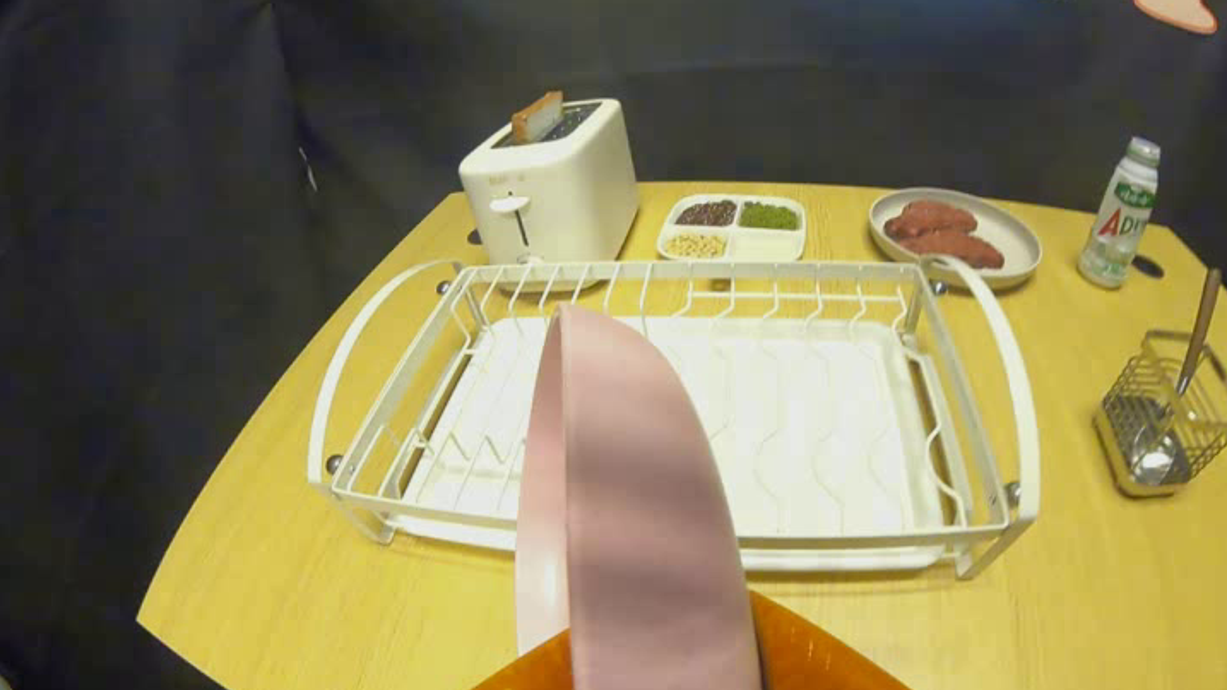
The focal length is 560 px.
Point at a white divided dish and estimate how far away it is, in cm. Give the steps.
Position in the image: (733, 228)
Edge pixels: (661, 227), (806, 227)
Apparent size = 806 − 661 = 145 px
Physical size ≈ 16.4 cm
Depth = focal length × physical size / apparent size = 560 × 16.4 / 145 = 63.3 cm
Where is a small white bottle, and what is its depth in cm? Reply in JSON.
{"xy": [1120, 213], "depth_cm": 43.6}
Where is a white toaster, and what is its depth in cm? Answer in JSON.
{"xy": [550, 192], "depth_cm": 45.1}
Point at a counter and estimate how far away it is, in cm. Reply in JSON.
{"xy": [1126, 617], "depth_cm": 25.0}
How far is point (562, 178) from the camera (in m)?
0.447
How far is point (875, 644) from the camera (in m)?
0.272
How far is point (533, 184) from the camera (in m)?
0.443
